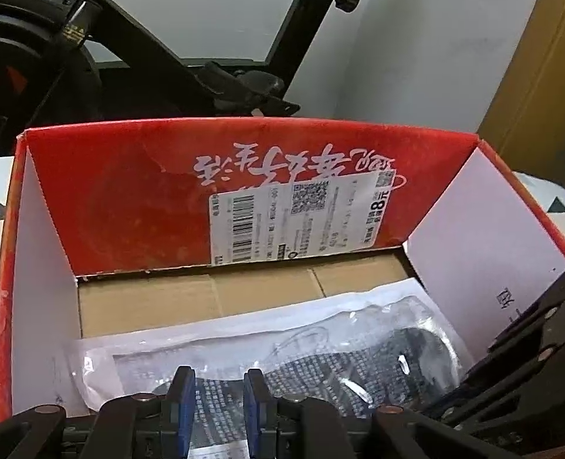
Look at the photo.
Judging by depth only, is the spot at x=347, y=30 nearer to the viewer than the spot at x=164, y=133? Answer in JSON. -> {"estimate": false}
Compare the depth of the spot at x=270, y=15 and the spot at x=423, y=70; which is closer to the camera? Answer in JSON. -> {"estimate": "spot at x=423, y=70"}
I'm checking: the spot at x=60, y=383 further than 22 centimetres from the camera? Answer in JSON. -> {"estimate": false}
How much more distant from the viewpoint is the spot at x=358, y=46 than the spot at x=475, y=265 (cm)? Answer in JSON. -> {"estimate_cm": 81.7}
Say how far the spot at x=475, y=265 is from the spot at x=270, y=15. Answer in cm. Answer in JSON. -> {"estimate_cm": 91.2}
